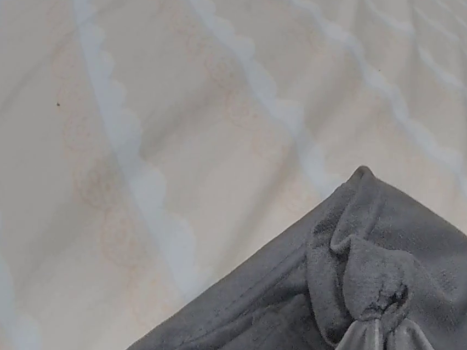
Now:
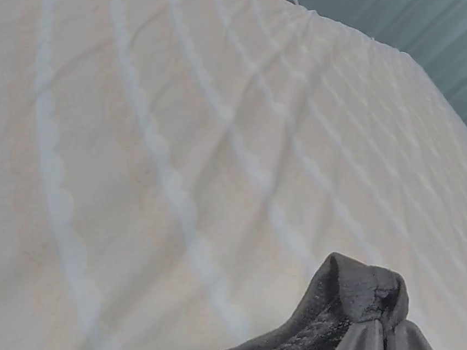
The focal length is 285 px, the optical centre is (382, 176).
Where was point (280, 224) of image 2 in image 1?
[429, 65]
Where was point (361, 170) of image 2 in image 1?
out of view
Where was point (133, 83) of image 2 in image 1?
out of view
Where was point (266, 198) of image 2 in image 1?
[411, 44]
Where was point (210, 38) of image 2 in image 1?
out of view
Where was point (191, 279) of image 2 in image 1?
[372, 100]
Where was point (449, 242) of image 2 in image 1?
out of view
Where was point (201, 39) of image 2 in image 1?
out of view
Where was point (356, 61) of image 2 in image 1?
out of view
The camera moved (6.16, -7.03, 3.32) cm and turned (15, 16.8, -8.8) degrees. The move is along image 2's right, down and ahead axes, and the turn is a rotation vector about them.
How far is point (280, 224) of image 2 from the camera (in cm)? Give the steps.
In image 1: (429, 65)
Lens distortion: too large to triangulate
Estimated depth ≈ 22.8 cm
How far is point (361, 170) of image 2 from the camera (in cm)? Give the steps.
In image 1: out of view, so can't triangulate
Estimated depth ≈ 36.9 cm
